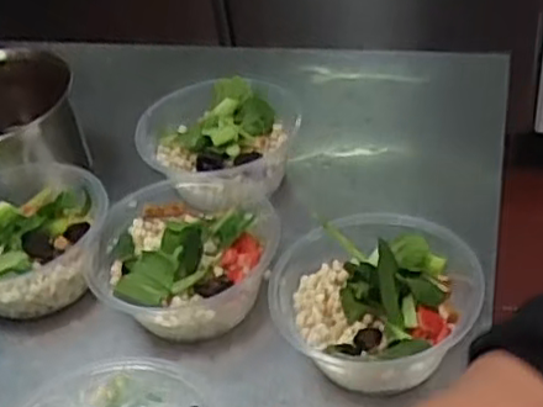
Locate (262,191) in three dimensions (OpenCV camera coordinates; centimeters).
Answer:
(-0.8, -1.1, 81.6)

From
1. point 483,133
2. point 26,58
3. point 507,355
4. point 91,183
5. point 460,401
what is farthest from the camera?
point 483,133

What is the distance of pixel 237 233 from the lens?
2.395 feet

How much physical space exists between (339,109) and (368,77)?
99 millimetres

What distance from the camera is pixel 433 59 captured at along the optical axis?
3.439 feet

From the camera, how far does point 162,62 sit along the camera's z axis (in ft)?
3.653

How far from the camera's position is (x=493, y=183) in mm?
1342

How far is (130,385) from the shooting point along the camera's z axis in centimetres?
60.0

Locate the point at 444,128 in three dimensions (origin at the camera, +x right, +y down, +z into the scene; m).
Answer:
(0.264, -0.113, 1.210)

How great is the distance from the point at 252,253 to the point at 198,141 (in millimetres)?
170

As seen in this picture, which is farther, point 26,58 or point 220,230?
point 26,58

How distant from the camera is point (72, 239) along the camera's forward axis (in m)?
0.762

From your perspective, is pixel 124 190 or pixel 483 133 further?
pixel 483 133

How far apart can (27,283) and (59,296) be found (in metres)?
0.038

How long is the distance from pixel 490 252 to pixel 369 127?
1.303 feet

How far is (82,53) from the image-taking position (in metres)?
1.136

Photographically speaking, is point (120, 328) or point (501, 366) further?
point (120, 328)

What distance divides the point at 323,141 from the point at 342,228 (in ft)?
1.854

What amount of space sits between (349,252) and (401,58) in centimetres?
44.4

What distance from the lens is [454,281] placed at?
26.27 inches

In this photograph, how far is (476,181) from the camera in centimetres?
133.6

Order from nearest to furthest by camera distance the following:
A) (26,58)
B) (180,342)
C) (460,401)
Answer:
1. (460,401)
2. (180,342)
3. (26,58)

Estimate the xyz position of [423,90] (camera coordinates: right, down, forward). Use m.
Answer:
(0.213, -0.157, 1.119)
